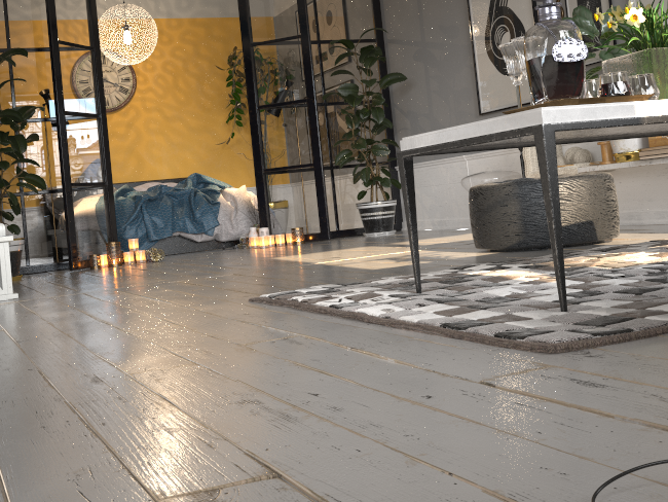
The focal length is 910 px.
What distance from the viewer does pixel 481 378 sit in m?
1.64

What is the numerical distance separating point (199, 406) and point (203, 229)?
6527 mm

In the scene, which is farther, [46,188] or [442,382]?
[46,188]

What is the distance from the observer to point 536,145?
7.26 ft

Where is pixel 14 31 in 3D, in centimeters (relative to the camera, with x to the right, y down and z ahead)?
(-255, -175, 705)

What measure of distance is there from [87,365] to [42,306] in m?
1.95

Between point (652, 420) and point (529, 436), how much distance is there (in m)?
0.17

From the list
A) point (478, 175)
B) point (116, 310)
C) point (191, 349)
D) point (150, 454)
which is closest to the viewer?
point (150, 454)

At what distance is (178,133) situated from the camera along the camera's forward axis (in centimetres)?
1031

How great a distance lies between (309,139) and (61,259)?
7.47 ft

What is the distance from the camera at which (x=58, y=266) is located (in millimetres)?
7213

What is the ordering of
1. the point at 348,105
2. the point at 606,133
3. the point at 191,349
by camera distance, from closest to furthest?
the point at 191,349
the point at 606,133
the point at 348,105

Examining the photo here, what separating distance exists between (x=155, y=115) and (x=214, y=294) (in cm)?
685

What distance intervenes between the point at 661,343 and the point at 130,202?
670 centimetres

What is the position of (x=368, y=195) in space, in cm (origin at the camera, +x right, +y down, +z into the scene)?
(32, -51, 836)

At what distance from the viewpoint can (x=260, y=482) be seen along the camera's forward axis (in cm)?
115

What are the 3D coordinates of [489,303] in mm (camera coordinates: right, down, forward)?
(418, 140, 2490)

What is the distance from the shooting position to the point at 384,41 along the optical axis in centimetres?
840

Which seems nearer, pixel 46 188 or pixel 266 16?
pixel 46 188

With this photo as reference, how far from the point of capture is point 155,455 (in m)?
1.31

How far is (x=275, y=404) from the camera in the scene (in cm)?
157

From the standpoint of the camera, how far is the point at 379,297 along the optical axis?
2.81m

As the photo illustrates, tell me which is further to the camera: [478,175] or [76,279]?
[478,175]
